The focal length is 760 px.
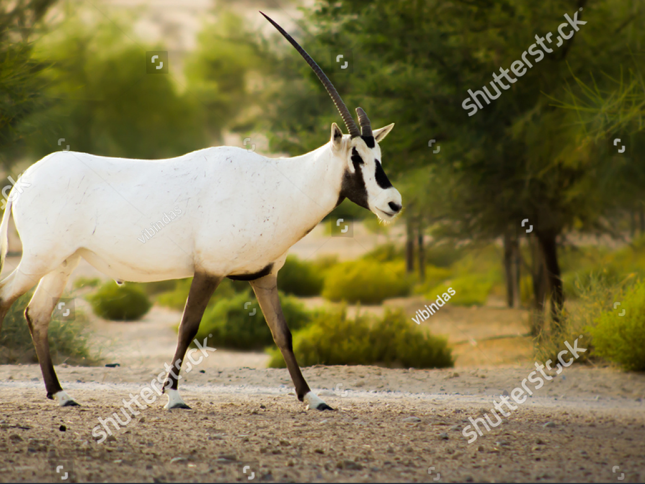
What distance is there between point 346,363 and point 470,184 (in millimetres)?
5293

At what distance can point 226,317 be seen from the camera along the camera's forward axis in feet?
57.1

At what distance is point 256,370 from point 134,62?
88.7ft

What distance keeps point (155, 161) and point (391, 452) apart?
10.6ft

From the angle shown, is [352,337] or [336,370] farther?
[352,337]

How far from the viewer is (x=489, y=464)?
4.97m

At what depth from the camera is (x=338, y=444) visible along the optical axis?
5.46 metres

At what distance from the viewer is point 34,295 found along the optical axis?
689 centimetres

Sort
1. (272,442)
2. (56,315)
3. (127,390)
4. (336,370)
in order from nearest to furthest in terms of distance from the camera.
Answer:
1. (272,442)
2. (127,390)
3. (336,370)
4. (56,315)

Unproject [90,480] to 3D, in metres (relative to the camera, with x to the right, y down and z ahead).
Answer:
(-1.37, 1.41, 4.47)

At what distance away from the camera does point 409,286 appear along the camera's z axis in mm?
27601

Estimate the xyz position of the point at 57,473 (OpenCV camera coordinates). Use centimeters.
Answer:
(-160, 140, 458)

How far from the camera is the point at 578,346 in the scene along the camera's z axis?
31.8 ft

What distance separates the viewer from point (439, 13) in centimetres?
1326

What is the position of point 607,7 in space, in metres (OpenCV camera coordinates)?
(5.11, -4.20, 13.52)

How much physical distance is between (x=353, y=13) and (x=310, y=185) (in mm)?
7524

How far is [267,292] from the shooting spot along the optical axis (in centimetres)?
692

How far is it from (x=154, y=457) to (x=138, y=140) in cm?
3144

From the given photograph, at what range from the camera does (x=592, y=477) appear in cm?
468

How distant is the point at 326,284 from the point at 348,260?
556 centimetres

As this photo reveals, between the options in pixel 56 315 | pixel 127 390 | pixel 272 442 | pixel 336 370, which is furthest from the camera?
pixel 56 315

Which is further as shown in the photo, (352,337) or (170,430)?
(352,337)
